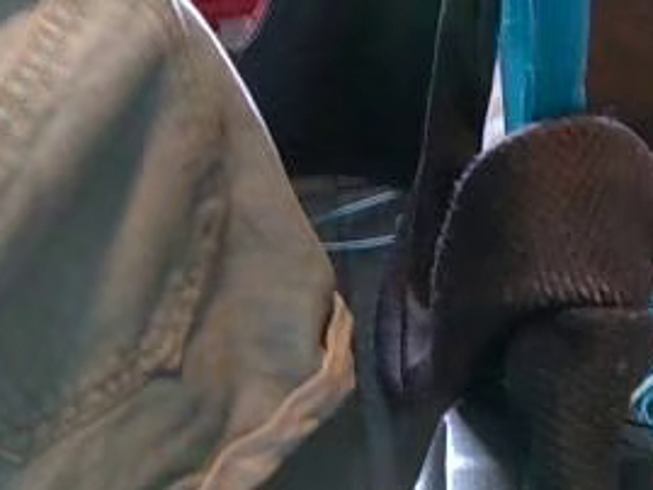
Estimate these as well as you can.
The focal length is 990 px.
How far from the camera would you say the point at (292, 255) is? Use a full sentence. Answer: The camera is separated from the point at (292, 255) by 36.5 cm.
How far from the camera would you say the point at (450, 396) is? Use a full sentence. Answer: The camera is separated from the point at (450, 396) by 8.8 cm.
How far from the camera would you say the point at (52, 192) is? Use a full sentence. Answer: The camera is separated from the point at (52, 192) by 30.3 cm.
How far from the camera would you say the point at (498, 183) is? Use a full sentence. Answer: The camera is separated from the point at (498, 183) by 8.3 cm.
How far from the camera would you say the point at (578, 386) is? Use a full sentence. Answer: The camera is separated from the point at (578, 386) by 7.7 cm.
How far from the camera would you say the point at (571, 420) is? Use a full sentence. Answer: The camera is separated from the point at (571, 420) by 7.6 cm.
